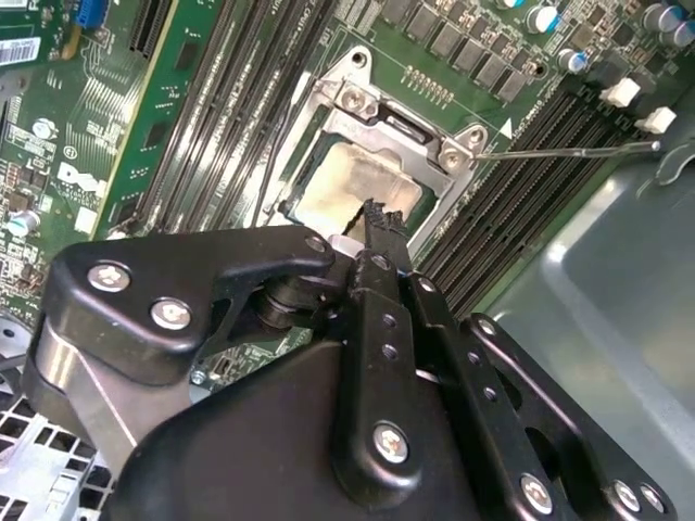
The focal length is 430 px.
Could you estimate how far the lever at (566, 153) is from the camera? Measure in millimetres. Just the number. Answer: 177
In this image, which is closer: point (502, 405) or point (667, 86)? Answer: point (502, 405)
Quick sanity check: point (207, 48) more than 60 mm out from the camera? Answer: Yes.
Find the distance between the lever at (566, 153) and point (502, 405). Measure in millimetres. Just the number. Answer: 134
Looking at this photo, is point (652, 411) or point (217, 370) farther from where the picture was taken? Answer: point (217, 370)
